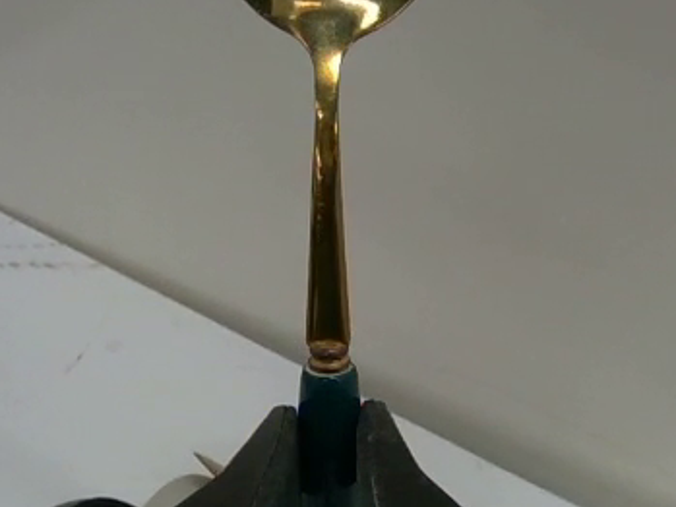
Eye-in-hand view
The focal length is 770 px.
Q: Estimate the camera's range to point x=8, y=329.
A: 446 millimetres
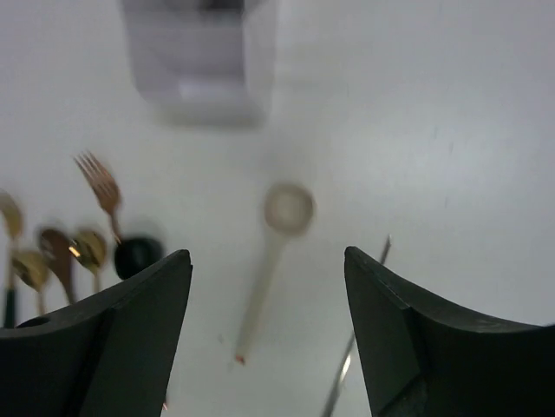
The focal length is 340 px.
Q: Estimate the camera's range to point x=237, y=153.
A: 326 millimetres
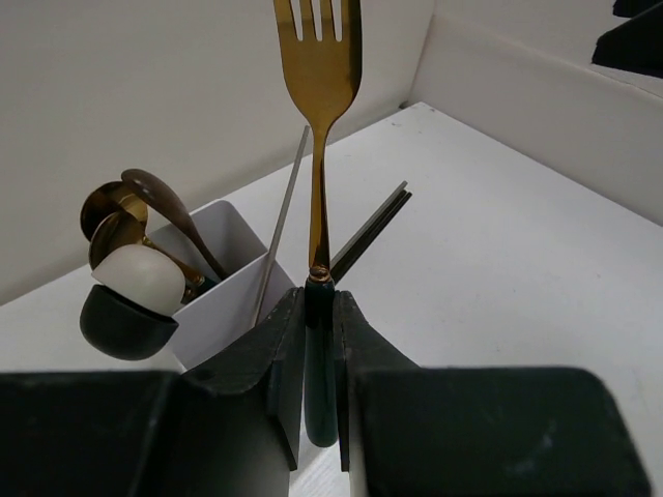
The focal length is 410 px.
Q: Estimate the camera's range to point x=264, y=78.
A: 456 millimetres
